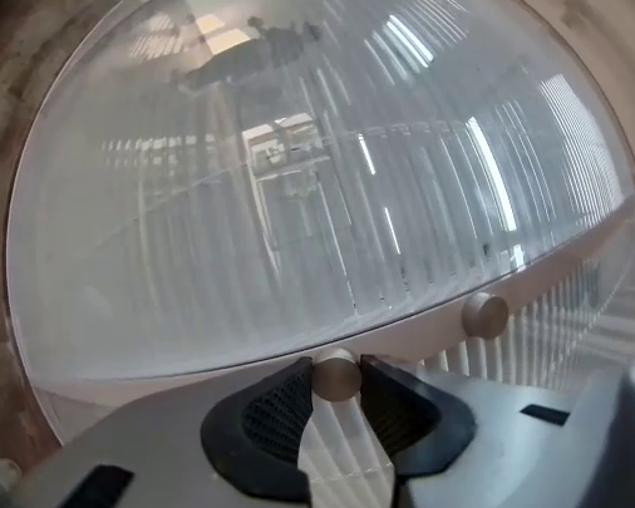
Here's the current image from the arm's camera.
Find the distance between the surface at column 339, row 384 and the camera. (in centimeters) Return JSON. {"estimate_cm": 8.9}
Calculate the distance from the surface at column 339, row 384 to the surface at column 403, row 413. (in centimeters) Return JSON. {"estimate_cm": 3.9}
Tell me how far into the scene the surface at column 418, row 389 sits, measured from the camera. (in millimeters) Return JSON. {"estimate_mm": 57}
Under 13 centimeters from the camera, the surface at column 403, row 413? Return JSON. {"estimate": true}
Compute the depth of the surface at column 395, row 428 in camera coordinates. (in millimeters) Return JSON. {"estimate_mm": 59}
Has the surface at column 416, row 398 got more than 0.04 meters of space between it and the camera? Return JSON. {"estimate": true}
